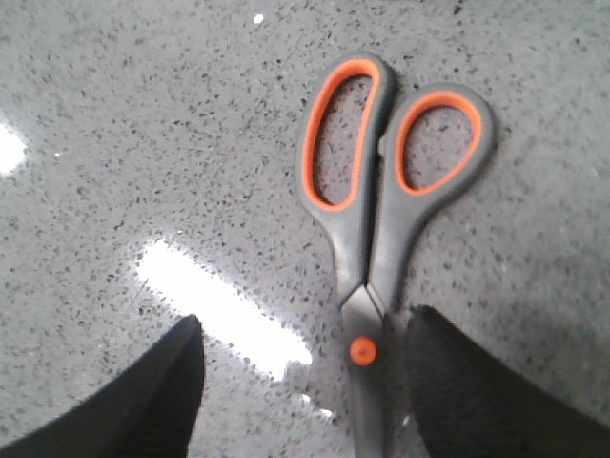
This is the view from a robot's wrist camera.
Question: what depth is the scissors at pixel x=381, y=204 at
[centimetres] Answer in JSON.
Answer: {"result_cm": 18.6}

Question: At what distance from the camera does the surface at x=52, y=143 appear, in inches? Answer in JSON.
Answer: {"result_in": 9.3}

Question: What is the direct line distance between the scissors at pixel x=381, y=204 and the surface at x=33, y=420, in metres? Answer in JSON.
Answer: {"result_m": 0.181}

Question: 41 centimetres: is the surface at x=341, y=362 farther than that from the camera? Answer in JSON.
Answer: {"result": false}

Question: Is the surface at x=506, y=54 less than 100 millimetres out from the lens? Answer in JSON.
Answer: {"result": false}

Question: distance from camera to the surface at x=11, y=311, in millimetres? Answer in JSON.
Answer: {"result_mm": 223}

